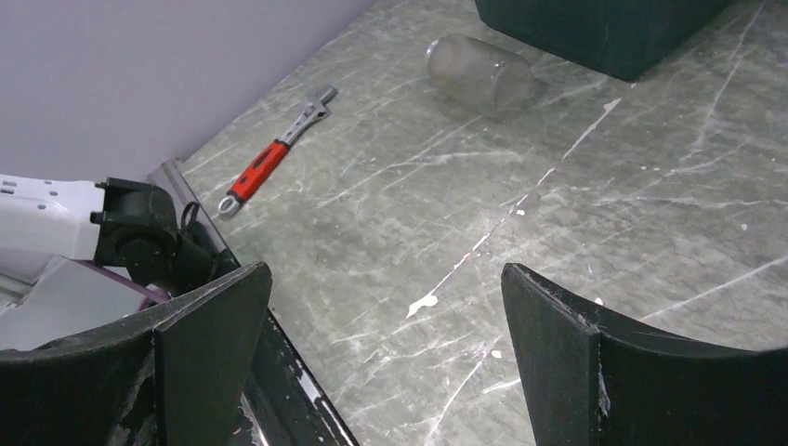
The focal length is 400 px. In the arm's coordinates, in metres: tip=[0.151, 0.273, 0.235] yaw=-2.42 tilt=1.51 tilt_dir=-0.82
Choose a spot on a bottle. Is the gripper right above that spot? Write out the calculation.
Bottle: at (479, 73)
Spot straight below the gripper: (495, 402)
Gap right in the picture ~ 0.037 m (measured in the arm's xy plane; from this camera angle, the point appears left of the landing spot)
Gap up in the picture ~ 0.323 m
Picture right, in the arm's axes = (cos(yaw), sin(yaw)) = (cos(-2.42), sin(-2.42)) = (-0.751, -0.661)
Picture up, in the arm's axes = (-sin(yaw), cos(yaw)) = (0.661, -0.751)
Move = gap right * picture right + gap up * picture up = 0.037 * (-0.751, -0.661) + 0.323 * (0.661, -0.751) = (0.186, -0.267) m
Goal = tip + move = (0.151, 0.273) + (0.186, -0.267) = (0.337, 0.006) m
Distance to move = sqrt(0.186**2 + (-0.267)**2) = 0.325 m
Lined up (within 0.02 m)? 0.325 >= 0.02, so no
